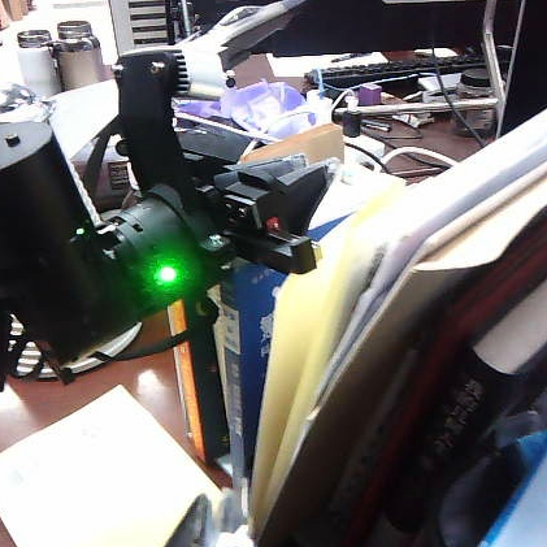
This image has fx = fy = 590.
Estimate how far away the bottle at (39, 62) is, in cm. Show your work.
True size: about 5.6 cm
Edges: (19, 67), (54, 60)
Size in the image = sqrt((54 - 19)^2 + (67 - 60)^2) = 36 px
Distance from the camera = focal length * true size / size in the image = 590 * 5.6 / 36 = 91.8 cm
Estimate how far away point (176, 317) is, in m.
0.431
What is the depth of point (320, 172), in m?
0.341
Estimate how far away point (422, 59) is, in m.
1.309
